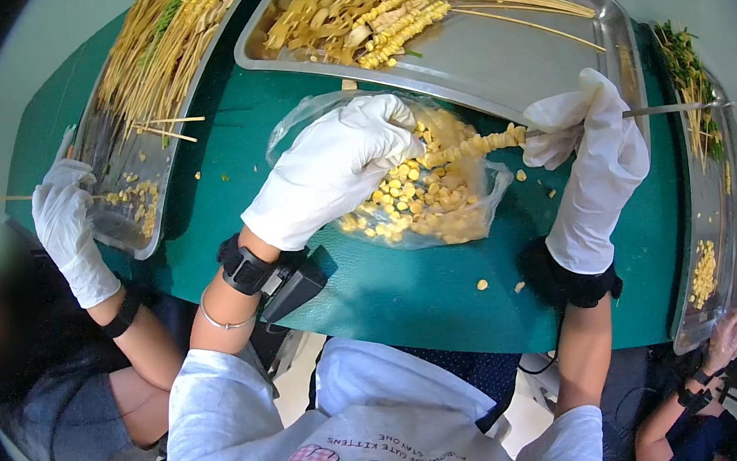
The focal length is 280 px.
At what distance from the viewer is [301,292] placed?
0.818 ft

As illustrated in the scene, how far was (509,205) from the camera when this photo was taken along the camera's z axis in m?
0.27

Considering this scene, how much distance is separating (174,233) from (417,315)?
30.8cm

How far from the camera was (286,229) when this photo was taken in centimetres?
20.7

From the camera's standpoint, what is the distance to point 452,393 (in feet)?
1.09

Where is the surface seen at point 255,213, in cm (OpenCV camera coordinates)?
(-8.9, -1.4, 21.0)

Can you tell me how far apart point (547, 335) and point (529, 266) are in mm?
87

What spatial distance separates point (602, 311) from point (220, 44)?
550mm

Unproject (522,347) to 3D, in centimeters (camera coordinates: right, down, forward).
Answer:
(17.1, 13.0, 26.3)

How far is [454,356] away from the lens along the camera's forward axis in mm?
362

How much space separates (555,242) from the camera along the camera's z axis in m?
0.19

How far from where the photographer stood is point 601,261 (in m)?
0.16

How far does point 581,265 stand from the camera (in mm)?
168

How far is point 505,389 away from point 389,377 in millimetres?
201

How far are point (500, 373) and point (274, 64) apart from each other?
504 millimetres

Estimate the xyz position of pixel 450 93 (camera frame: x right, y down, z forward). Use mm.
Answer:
(69, -120, 220)

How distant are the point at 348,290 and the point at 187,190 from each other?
0.758 ft

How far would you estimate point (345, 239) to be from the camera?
0.915 ft
